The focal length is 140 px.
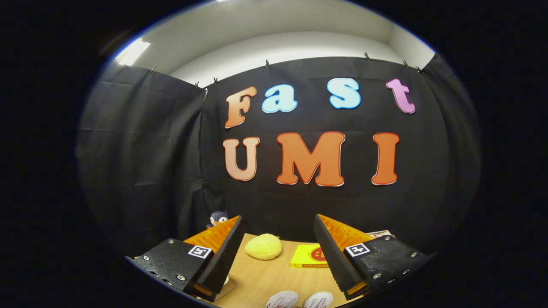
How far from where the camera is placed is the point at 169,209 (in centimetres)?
75.6

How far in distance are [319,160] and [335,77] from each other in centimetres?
60.2

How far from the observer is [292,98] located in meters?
0.774

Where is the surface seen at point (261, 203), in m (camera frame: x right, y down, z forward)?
(-0.102, 0.320, 0.844)

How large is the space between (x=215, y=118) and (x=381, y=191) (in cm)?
129.1

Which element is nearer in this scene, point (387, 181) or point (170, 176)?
point (387, 181)

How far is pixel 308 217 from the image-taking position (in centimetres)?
73.2

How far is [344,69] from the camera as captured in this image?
0.641 meters

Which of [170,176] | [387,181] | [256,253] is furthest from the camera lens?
[170,176]

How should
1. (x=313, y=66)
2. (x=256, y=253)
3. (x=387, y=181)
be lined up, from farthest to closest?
1. (x=313, y=66)
2. (x=387, y=181)
3. (x=256, y=253)

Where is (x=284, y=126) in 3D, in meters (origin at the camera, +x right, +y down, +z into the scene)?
(0.033, -0.215, 0.792)

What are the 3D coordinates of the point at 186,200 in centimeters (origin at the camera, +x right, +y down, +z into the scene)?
(-73.0, 37.0, 89.5)

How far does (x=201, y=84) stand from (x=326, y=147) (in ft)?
4.997

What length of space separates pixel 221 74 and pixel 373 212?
1796 millimetres

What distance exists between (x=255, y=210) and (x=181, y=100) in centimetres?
120.1

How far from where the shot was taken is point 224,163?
3.177 feet

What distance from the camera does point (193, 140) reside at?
3.298ft

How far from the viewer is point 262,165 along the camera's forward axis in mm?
842

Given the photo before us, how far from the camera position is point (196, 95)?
1024 millimetres

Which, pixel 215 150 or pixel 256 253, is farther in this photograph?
pixel 215 150

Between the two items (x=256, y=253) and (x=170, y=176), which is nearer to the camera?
(x=256, y=253)

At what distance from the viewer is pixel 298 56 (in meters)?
0.778

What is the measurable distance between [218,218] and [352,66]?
129.5 centimetres
